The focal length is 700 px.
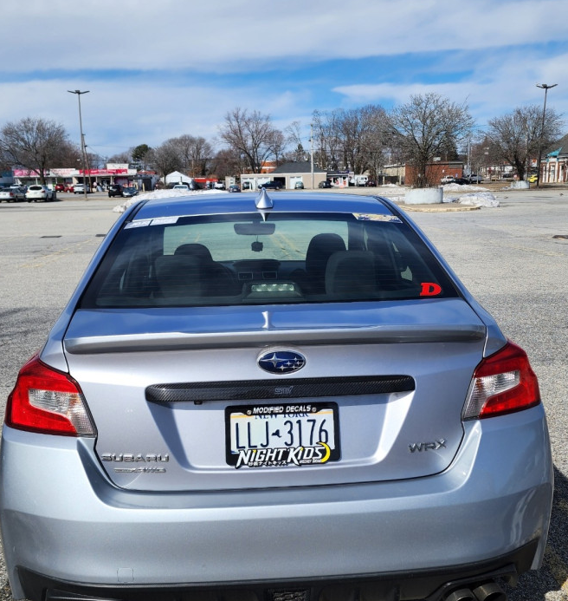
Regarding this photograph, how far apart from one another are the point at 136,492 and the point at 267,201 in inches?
65.7

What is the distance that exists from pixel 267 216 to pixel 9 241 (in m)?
19.3

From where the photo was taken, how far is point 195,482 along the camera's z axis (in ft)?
6.96

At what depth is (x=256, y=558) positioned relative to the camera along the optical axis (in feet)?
6.78

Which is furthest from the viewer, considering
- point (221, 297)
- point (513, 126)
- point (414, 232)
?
point (513, 126)

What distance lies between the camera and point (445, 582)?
218cm

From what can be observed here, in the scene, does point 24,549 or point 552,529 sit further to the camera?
point 552,529

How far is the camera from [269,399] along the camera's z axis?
7.04 ft

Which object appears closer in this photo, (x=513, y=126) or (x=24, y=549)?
(x=24, y=549)

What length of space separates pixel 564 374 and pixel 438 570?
13.4ft

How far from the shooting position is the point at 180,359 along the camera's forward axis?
7.00 feet

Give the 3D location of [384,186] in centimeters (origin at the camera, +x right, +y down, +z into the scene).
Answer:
(1152, -1295, 8018)

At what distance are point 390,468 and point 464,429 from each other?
272 millimetres

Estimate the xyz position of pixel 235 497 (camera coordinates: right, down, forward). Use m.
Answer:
(-0.15, 0.59, 2.10)

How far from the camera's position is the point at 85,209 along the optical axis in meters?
48.9

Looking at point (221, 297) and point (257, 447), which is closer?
point (257, 447)

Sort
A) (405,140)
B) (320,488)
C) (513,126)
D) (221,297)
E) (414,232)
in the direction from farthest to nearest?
1. (513,126)
2. (405,140)
3. (414,232)
4. (221,297)
5. (320,488)

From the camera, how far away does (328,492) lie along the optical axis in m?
2.13

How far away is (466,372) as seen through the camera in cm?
223

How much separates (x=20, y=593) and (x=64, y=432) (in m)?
0.57

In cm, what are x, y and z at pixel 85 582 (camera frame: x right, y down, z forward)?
(-60, 85, 210)

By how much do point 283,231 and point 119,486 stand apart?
196 centimetres

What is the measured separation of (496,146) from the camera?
7203 cm
